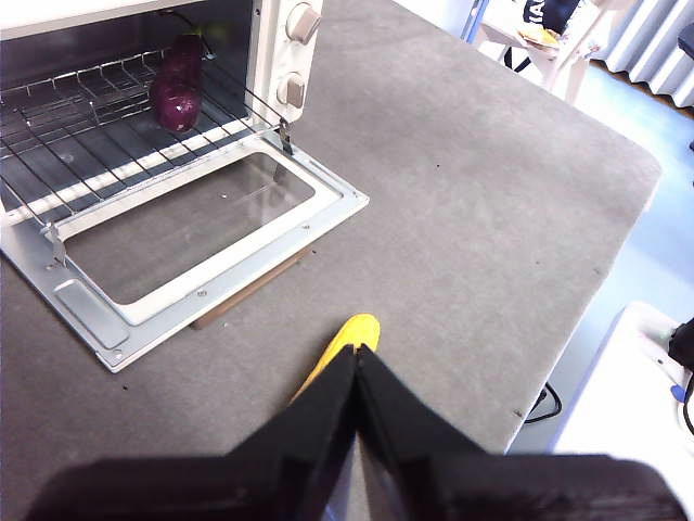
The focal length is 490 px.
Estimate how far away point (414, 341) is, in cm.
46.8
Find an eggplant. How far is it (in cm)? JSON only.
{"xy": [175, 91], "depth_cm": 44.7}
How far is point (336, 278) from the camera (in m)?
0.496
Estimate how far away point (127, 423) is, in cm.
36.7
